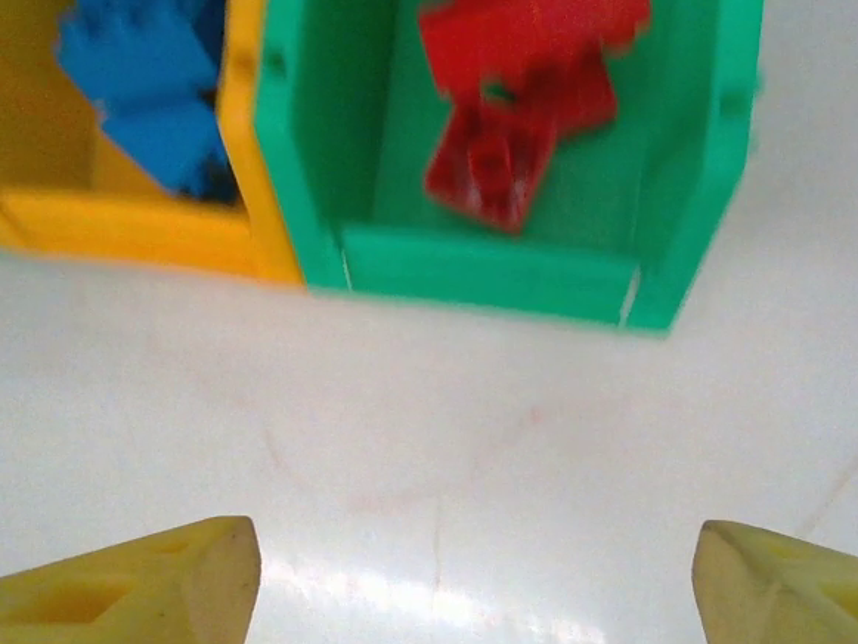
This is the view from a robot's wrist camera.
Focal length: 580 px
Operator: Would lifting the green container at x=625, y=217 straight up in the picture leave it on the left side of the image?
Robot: no
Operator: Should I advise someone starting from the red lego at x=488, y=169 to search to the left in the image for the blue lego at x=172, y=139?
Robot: yes
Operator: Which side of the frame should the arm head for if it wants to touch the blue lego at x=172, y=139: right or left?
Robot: left
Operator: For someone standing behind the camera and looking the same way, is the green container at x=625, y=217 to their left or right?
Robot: right
